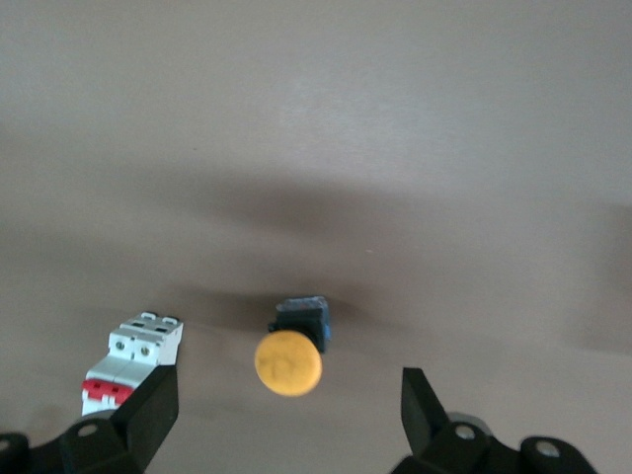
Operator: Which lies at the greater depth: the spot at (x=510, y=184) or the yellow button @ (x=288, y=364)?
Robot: It's the spot at (x=510, y=184).
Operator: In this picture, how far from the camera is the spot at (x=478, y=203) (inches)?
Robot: The depth is 10.9 inches.
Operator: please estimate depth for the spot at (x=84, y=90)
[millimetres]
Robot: 271 millimetres.
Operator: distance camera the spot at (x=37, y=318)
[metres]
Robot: 0.304 metres.
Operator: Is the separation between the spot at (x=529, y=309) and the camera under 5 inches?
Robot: no
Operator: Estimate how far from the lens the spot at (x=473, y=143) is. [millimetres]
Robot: Depth: 268 millimetres.
